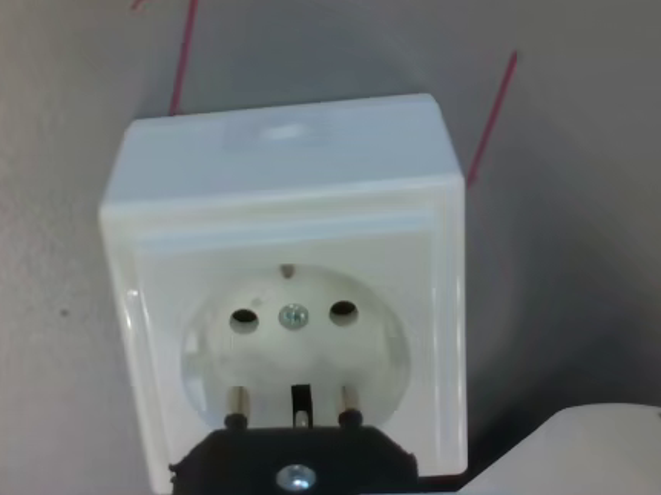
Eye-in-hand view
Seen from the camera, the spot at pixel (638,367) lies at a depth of 23 cm.
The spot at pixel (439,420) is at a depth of 17 cm.
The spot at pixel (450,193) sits 15 cm from the camera.
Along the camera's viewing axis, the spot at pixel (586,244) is 21 cm out.
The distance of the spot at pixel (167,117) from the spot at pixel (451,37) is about 6 cm.
